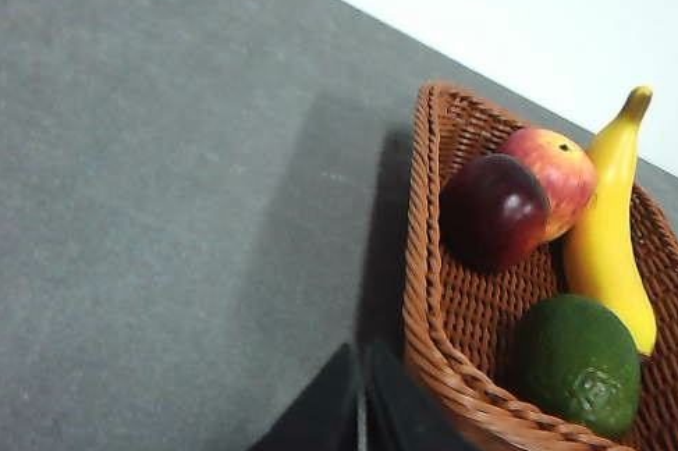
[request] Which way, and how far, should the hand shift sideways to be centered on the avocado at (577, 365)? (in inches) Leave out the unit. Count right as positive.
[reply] +3.5
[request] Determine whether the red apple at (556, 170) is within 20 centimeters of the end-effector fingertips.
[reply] no
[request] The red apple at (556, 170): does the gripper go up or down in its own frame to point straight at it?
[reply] down
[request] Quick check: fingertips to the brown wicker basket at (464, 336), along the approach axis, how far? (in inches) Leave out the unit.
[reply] 6.9
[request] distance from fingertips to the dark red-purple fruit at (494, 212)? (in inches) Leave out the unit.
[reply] 9.3
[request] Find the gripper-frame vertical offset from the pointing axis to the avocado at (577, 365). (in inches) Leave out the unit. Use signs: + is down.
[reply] +3.4
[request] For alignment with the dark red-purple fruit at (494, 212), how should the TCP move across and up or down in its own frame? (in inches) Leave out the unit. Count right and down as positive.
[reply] +2.8, +2.0
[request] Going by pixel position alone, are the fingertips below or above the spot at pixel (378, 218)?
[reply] below
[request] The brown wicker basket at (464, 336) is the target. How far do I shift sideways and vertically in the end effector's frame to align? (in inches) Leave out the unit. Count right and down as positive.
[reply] +2.0, +4.1
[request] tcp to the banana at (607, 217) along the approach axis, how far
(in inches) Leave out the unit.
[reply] 10.8
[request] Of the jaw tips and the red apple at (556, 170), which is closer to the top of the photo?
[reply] the red apple at (556, 170)
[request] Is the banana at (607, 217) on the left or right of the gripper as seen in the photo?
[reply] right
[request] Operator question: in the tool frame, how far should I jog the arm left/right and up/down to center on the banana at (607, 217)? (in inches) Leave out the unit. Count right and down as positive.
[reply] +6.1, +3.0
